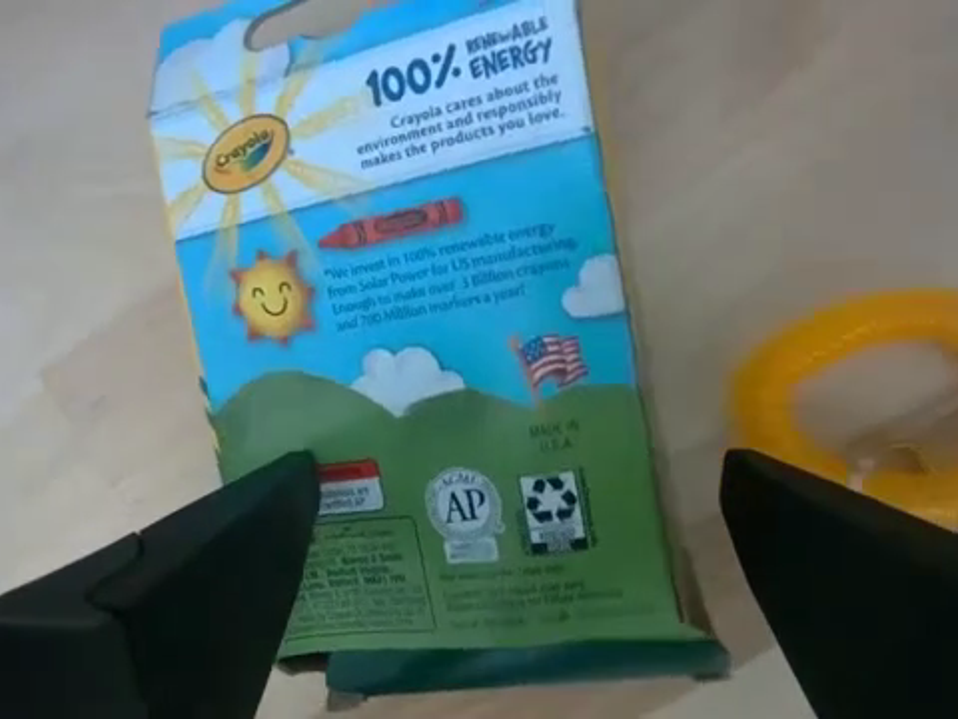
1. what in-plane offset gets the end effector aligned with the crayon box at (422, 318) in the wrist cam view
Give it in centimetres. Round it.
left by 2cm / up by 3cm
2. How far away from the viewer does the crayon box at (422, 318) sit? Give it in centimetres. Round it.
~10cm
